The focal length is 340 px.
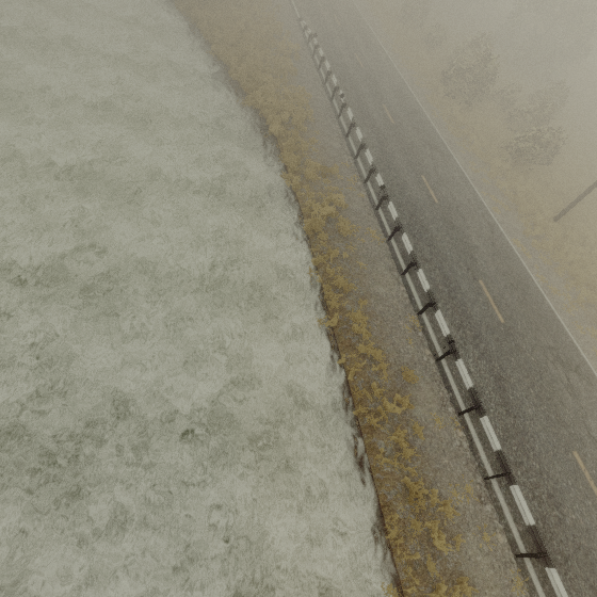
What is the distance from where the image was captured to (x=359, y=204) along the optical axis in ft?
55.1

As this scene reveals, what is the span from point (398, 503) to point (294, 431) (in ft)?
11.6

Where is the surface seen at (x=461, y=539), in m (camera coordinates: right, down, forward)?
(4.43, 6.57, 8.79)

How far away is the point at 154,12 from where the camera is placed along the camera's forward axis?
24.1m

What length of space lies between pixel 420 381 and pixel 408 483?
350cm

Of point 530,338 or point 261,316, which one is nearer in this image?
point 261,316

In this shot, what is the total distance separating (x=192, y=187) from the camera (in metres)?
15.5

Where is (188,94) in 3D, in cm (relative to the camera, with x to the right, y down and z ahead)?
(-600, -1113, 1953)

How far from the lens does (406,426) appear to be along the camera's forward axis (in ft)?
34.8

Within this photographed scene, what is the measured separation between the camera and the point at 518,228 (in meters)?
19.1

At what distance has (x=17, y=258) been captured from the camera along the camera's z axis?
11.7 meters

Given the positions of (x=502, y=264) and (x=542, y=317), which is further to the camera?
(x=502, y=264)

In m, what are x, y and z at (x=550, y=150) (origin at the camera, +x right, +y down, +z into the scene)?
(18.26, -10.59, 24.55)

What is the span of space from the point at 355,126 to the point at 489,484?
1807 cm

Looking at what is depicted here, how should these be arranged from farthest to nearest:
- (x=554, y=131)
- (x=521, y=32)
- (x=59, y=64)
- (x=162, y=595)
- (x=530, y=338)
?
(x=521, y=32)
(x=554, y=131)
(x=59, y=64)
(x=530, y=338)
(x=162, y=595)

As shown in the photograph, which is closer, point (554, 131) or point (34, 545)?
point (34, 545)

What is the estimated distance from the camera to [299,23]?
2855cm

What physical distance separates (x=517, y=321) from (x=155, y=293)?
14556mm

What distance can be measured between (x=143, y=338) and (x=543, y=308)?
16732 mm

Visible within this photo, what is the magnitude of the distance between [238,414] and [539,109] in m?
30.2

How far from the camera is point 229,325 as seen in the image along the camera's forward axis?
1192 centimetres

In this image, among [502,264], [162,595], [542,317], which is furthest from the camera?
[502,264]

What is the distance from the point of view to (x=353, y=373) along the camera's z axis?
444 inches
